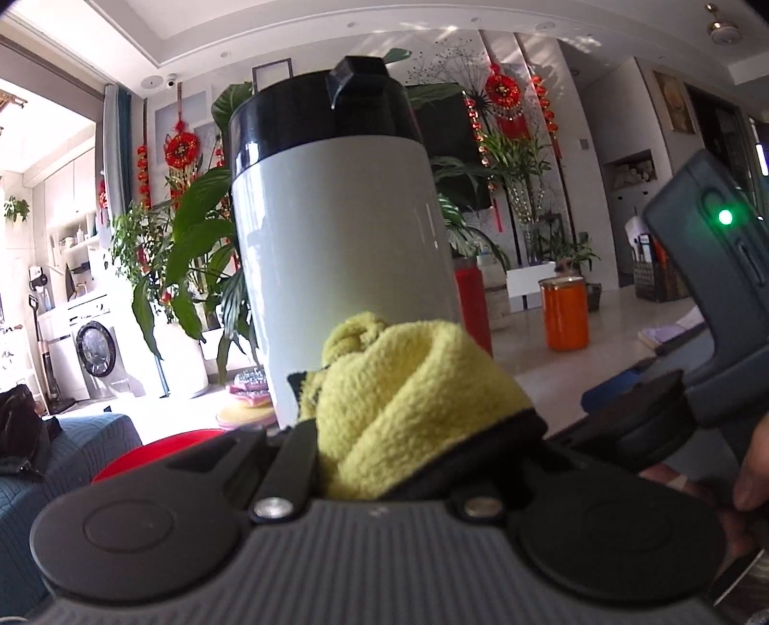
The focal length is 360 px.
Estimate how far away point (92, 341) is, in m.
2.64
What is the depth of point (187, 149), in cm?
223.2
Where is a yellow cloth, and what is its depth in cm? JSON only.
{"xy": [396, 395], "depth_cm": 8.0}
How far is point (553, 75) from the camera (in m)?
2.22
